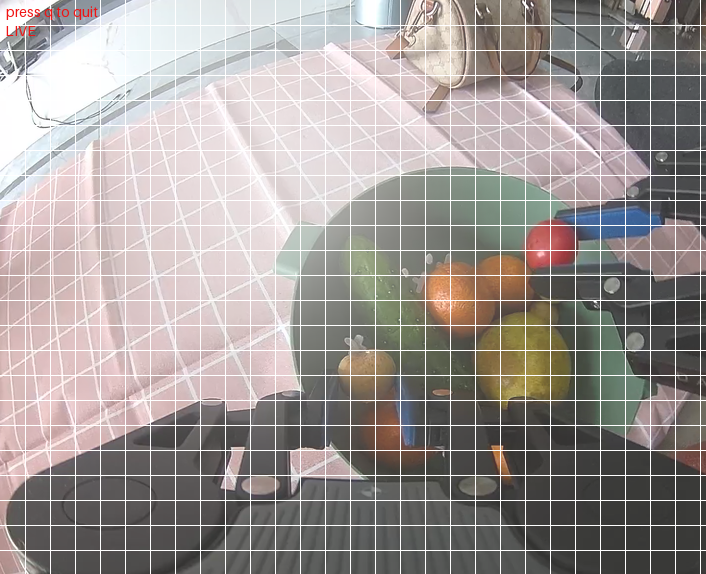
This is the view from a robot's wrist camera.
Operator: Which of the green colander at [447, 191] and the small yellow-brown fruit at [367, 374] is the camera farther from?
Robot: green colander
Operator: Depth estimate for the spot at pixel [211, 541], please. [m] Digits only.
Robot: 0.045
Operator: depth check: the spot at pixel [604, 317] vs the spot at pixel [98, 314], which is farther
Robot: spot at pixel [98, 314]
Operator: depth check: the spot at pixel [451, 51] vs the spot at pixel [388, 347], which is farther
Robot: spot at pixel [451, 51]
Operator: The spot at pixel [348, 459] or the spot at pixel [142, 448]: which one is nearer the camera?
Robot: spot at pixel [142, 448]
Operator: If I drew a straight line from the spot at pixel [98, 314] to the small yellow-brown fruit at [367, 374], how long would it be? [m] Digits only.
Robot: 0.240
